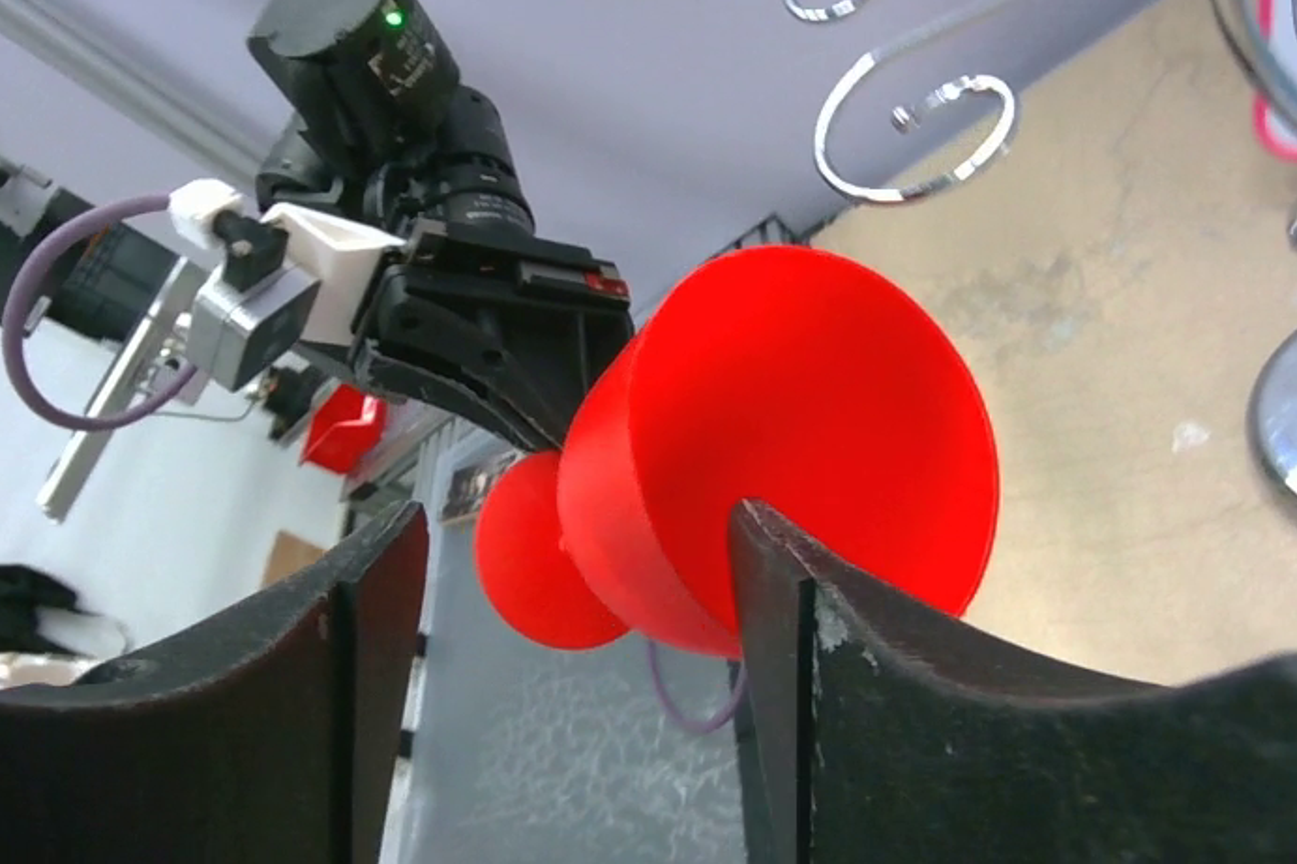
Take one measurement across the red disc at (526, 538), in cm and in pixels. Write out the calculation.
Actual size ≈ 6.7 cm
Edges: (502, 477), (571, 649)
Size in the image = √((571 - 502)² + (649 - 477)²) = 185 px
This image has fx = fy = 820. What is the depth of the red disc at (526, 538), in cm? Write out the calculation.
Distance from the camera = focal length · actual size / size in the image = 820 · 6.7 / 185 = 29.7 cm
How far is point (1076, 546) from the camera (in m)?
0.453
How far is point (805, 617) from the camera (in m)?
0.096
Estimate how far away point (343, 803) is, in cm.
9.4
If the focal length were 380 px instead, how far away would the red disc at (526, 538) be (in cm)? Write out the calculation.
Distance from the camera = focal length · actual size / size in the image = 380 · 6.7 / 185 = 13.8 cm
